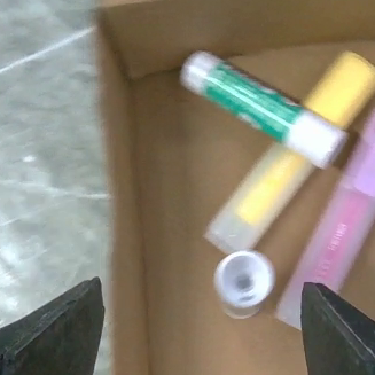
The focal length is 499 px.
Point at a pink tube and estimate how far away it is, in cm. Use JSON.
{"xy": [351, 212], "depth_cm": 24.2}
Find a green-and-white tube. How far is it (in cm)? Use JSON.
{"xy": [259, 107], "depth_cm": 22.8}
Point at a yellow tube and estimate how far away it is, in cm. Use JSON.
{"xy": [266, 195], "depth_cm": 24.2}
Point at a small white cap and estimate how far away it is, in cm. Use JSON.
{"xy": [243, 280], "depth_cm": 22.6}
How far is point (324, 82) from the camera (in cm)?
24.4
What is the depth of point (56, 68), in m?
0.260
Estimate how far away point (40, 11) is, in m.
0.260
